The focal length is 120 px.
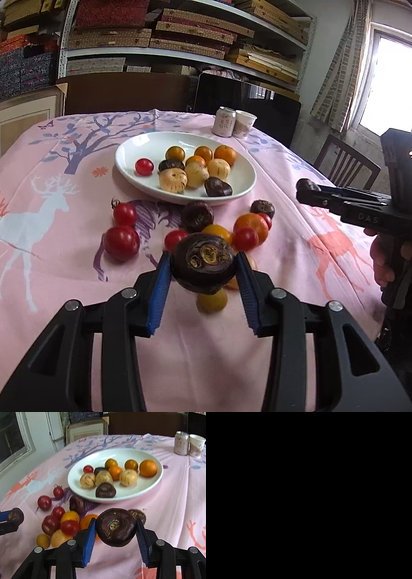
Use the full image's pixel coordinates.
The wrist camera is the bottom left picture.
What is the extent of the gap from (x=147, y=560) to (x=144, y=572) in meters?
0.096

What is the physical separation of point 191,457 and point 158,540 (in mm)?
440

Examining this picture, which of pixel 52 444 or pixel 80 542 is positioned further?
pixel 52 444

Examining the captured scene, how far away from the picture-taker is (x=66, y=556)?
6.6 cm

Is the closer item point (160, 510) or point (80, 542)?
point (80, 542)

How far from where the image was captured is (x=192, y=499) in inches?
7.87

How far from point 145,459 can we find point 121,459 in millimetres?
84

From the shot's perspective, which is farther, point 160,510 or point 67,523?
point 160,510

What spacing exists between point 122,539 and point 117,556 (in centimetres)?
8.0

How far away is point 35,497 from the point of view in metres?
0.327

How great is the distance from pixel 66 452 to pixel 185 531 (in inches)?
24.49

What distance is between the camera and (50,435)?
1.291 metres

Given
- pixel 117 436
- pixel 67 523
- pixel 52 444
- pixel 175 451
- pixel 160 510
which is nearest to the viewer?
pixel 67 523

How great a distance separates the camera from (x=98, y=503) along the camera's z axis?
25.8 centimetres

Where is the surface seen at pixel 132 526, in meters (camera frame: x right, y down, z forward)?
(0.028, 0.031, 0.107)

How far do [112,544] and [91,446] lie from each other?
1.819 feet

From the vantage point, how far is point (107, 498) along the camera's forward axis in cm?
21.3

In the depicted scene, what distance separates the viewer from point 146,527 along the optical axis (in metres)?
0.189

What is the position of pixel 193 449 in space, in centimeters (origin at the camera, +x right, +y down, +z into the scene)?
(34.6, -17.9, 32.1)

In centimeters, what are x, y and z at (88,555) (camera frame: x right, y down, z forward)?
(-1.2, 4.5, 7.8)

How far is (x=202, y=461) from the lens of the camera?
0.299m

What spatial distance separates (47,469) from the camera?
0.456m

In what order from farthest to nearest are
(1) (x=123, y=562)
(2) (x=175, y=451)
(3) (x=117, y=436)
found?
(3) (x=117, y=436) > (2) (x=175, y=451) > (1) (x=123, y=562)
